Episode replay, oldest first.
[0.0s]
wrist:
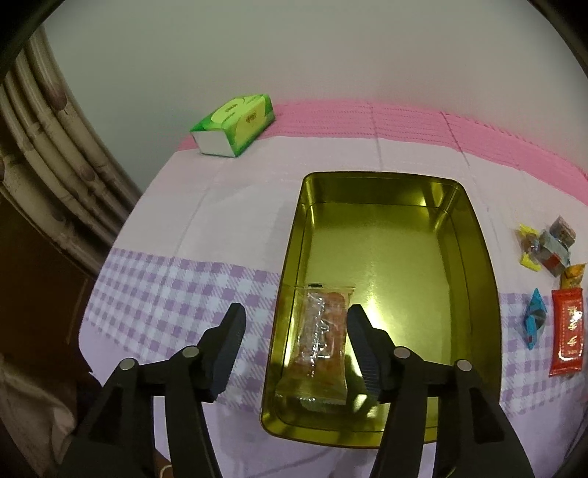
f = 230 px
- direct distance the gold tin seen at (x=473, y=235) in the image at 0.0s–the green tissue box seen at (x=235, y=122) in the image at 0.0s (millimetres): 366
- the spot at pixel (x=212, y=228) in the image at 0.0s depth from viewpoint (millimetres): 279
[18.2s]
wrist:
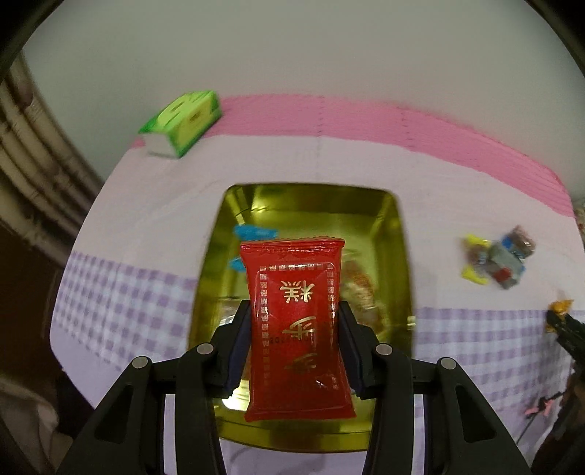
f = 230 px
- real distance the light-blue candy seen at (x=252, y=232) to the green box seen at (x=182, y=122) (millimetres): 248
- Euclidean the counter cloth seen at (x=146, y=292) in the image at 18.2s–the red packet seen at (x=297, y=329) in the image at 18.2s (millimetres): 214
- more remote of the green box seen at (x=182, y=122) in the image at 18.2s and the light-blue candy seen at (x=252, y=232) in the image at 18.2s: green box
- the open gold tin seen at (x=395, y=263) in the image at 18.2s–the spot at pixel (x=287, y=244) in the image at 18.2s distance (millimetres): 136
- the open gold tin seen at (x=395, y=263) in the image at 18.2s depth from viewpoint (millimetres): 206
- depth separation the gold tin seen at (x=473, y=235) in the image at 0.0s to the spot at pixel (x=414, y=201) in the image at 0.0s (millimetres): 66
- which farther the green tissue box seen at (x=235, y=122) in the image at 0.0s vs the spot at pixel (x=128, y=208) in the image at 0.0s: spot at pixel (x=128, y=208) in the image at 0.0s
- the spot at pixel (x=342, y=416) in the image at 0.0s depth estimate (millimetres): 145
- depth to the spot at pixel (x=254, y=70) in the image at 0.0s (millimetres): 381
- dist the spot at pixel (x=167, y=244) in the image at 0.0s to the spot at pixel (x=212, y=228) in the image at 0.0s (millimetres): 74
